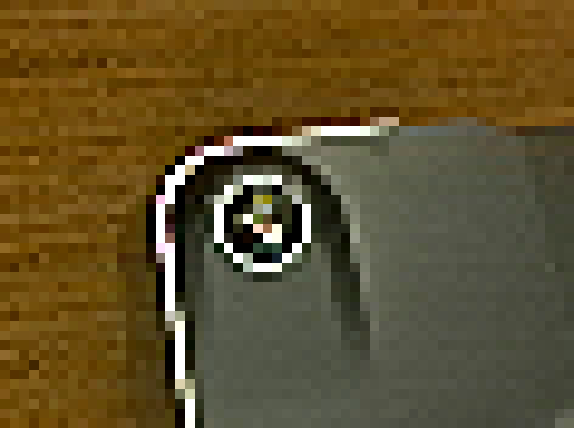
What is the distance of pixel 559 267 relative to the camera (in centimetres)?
54.3

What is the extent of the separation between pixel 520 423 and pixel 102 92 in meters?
0.511

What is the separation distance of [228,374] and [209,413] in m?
0.022

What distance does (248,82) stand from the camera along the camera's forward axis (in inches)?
32.97

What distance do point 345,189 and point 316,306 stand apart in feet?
0.236

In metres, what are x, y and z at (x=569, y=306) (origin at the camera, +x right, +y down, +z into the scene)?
(0.176, 0.057, 0.532)

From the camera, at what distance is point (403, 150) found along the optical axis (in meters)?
0.521

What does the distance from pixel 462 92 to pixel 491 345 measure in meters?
0.389

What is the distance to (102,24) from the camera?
0.843 m

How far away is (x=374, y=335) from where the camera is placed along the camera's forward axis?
476 millimetres

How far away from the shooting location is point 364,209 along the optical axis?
0.503 m

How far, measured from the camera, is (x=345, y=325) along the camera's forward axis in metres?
0.477

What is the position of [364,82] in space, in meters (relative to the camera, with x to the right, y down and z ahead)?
(0.074, -0.121, 0.829)

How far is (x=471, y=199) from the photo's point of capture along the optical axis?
1.692 ft

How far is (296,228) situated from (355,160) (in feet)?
0.200

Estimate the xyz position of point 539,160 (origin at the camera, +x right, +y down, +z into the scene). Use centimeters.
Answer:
(16.9, -3.6, 58.1)

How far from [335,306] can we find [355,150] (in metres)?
0.095

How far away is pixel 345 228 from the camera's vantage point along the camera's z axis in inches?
19.60
